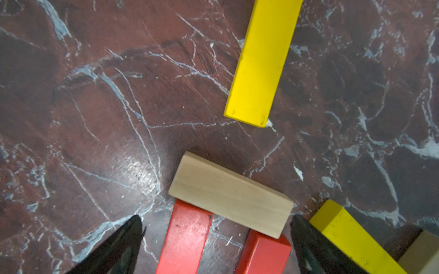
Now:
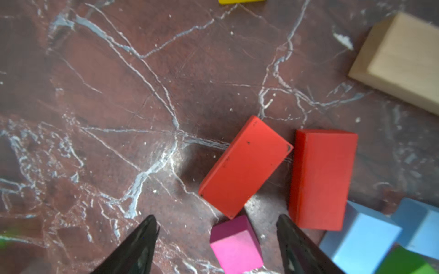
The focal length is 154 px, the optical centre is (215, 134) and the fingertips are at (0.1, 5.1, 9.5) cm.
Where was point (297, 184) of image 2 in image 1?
[242, 267]
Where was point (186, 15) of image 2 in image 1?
[196, 112]
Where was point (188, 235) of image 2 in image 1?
out of view
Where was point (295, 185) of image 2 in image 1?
[241, 267]
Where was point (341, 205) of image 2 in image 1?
out of view
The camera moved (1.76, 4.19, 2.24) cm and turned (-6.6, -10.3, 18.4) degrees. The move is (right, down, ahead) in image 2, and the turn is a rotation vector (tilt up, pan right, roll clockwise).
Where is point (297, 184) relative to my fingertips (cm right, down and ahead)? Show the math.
Same point in image 1: (242, 267)
Lens distortion: small, but non-square pixels can throw off triangulation
Depth by eye ~ 10.3 cm
Right of the camera ~ 5.4 cm
Down from the camera ~ 3.1 cm
Offset = (right, down, depth) - fingertips = (5.4, 3.1, 10.3) - (0.1, 5.1, 9.5) = (5.3, -2.0, 0.8) cm
Between the fingers? no
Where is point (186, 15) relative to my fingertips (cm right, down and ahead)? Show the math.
Same point in image 1: (196, 112)
Lens distortion: small
With the camera's turn undone = (196, 112) rotated by (6.6, 10.3, -18.4) degrees = (214, 97)
Parallax in y = 97 - 15 = 82 px
Pixels from centre = 97 - 134 = -37 px
Depth = (focal length * move down - pixels from centre * move ahead) / parallax = (154 * 4.19 - (-37) * 2.24) / 82 = (645.26 - (-82.88)) / 82 = 728.14 / 82 = 8.9 cm
Right of the camera ~ -1.7 cm
Down from the camera ~ -6.4 cm
Offset = (right, down, depth) - fingertips = (-1.7, -6.4, 8.9) - (0.1, 5.1, 9.5) = (-1.8, -11.5, -0.6) cm
Between the fingers? no
